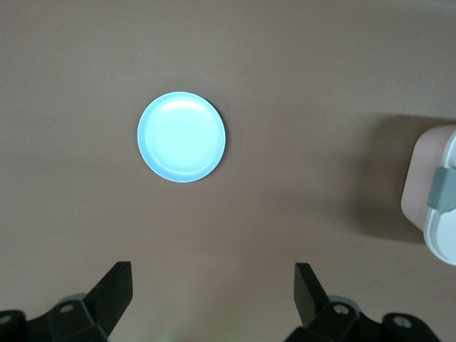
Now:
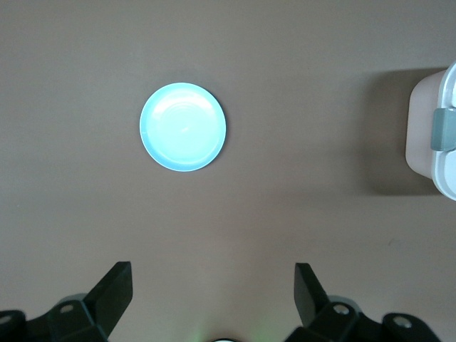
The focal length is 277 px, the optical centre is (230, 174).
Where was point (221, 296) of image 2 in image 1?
[196, 308]
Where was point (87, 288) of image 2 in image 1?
[63, 280]
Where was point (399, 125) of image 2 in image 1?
[400, 169]
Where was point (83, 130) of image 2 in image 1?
[80, 124]
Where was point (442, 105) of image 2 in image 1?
[446, 165]
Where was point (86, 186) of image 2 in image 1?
[76, 180]
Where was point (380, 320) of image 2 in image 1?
on the gripper
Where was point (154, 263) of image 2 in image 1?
[133, 266]
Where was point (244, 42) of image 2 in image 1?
[257, 61]
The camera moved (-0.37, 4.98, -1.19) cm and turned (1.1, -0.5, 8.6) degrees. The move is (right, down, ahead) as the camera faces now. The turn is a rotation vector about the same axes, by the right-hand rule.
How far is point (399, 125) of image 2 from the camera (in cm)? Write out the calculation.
In image 1: (400, 169)
Lens distortion: small
Without the rotation = (400, 169) rotated by (-1.1, 0.5, -8.6) degrees = (401, 149)
Parallax in y = 149 - 125 = 24 px
Pixels from centre = 149 - 174 = -25 px
Depth = (focal length * move down - pixels from centre * move ahead) / parallax = (277 * 4.98 - (-25) * (-1.19)) / 24 = (1379.46 - 29.75) / 24 = 1349.71 / 24 = 56.2 cm
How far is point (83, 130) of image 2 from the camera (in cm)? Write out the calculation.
In image 1: (80, 124)
Lens distortion: small
Without the rotation = (80, 124) rotated by (-1.1, 0.5, -8.6) degrees = (78, 152)
Parallax in y = 152 - 130 = 22 px
Pixels from centre = 152 - 174 = -22 px
Depth = (focal length * move down - pixels from centre * move ahead) / parallax = (277 * 4.98 - (-22) * (-1.19)) / 22 = (1379.46 - 26.18) / 22 = 1353.28 / 22 = 61.5 cm
